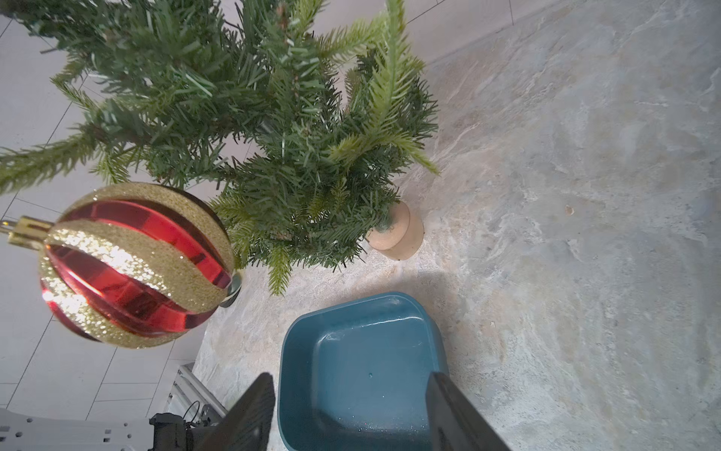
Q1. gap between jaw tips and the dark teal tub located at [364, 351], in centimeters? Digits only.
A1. 30.6

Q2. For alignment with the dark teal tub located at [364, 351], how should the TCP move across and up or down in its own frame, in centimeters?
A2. 2.0 right and 22.4 down

